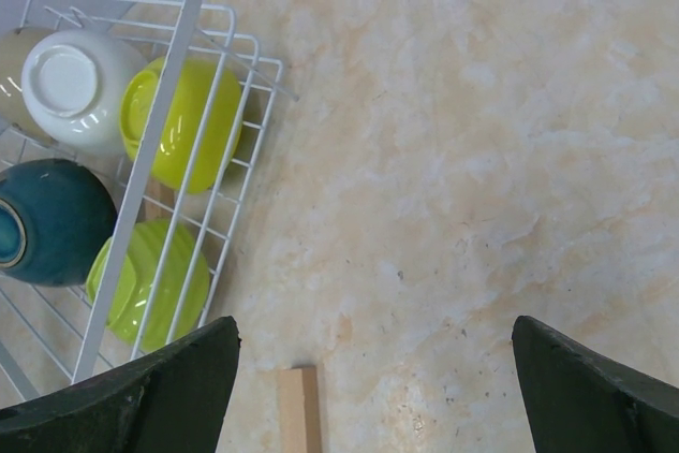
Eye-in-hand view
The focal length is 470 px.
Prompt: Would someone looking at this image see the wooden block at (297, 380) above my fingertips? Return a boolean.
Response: false

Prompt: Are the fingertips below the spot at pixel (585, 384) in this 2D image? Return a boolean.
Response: false

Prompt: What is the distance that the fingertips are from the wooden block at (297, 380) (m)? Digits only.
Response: 0.192

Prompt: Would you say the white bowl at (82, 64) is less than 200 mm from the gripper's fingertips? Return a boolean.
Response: false

